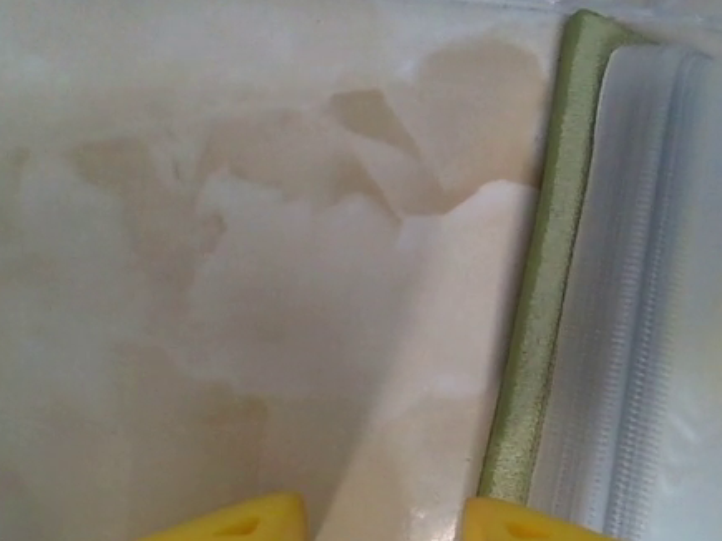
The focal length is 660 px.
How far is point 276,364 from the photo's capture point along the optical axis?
3.65 inches

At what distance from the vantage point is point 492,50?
4.22 inches

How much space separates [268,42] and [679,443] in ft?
0.303

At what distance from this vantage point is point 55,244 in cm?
8.2

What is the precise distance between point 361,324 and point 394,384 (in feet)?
0.036

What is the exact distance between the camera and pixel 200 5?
8.9cm

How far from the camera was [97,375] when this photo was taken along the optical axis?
0.084 metres

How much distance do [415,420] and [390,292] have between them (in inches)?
0.81

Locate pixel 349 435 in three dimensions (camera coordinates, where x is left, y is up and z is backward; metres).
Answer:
(0.002, -0.025, -0.097)

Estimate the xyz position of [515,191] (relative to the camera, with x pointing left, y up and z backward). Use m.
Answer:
(-0.026, 0.013, -0.109)

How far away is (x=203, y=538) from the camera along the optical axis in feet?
0.247

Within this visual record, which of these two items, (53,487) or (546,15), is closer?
(53,487)

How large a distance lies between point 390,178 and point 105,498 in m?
0.060

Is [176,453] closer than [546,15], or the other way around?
[176,453]

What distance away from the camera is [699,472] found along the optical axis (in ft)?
0.354

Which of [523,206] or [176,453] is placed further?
[523,206]

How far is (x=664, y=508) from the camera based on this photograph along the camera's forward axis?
0.340ft

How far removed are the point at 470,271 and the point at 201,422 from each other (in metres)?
0.047

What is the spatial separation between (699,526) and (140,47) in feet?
0.375

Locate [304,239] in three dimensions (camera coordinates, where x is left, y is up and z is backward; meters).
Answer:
(0.008, 0.004, -0.095)

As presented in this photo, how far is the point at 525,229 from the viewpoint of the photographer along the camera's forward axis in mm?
110
